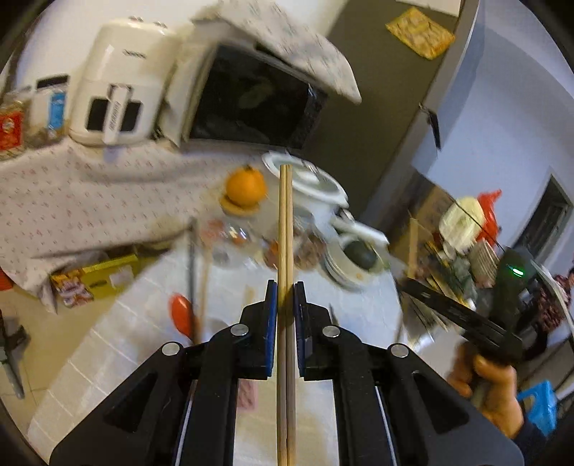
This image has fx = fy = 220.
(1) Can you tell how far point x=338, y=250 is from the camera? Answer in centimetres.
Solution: roughly 54.9 centimetres
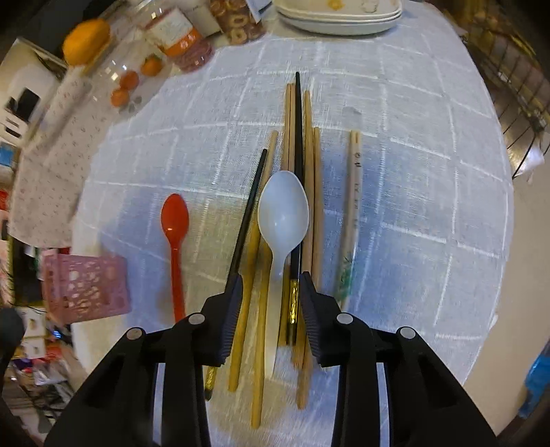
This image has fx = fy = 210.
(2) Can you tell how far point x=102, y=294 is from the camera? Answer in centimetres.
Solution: roughly 16.6 centimetres
